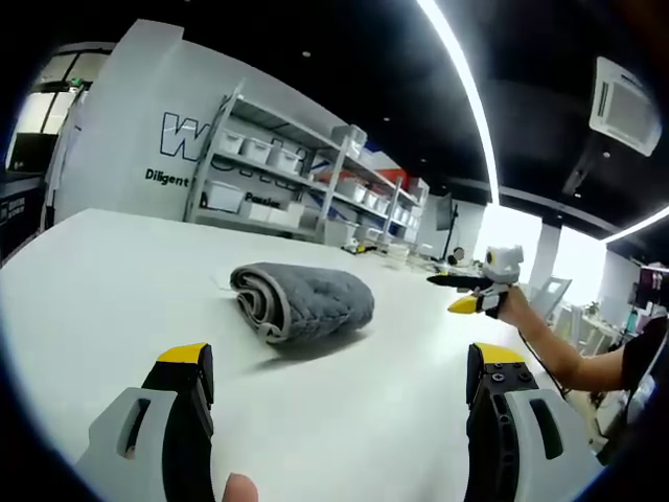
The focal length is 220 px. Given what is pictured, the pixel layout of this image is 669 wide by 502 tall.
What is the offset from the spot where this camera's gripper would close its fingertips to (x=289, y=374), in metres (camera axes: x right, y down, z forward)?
(-0.046, 0.071, 0.065)

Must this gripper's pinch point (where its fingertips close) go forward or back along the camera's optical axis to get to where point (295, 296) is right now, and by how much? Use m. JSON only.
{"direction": "forward", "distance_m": 0.099}

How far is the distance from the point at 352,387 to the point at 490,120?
3613 millimetres

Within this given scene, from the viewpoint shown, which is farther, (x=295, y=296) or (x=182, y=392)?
(x=295, y=296)

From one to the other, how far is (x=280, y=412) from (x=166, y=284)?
10.00 inches

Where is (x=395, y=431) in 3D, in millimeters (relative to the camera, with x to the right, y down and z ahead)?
(49, 156, 140)

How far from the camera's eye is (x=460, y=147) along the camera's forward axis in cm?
332.6

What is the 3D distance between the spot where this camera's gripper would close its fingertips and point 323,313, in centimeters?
11.4

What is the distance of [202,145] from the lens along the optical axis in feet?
6.20

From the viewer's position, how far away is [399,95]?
2.45 metres

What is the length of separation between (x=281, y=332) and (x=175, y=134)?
2.53m

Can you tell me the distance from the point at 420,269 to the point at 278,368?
1493 mm

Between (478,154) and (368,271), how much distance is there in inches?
154.55

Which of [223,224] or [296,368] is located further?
[223,224]

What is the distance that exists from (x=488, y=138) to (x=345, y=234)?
237.6cm

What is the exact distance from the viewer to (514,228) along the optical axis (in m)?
4.43

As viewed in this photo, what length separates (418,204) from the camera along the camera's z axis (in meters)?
4.72

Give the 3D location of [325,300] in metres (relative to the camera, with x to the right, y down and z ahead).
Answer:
(-0.015, 0.057, 0.250)

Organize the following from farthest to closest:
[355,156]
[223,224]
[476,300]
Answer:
[355,156] → [223,224] → [476,300]

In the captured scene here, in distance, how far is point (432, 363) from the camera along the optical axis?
0.27 metres

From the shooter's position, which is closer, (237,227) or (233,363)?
(233,363)

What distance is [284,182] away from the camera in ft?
9.32

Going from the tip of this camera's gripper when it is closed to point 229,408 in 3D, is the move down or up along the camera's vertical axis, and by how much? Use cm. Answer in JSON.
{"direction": "down", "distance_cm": 6.9}

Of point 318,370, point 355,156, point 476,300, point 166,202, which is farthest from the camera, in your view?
point 355,156

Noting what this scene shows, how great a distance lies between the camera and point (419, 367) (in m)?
0.26

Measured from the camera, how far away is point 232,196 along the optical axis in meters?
2.03

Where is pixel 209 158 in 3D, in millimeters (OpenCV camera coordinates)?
(-1089, -775, 1520)
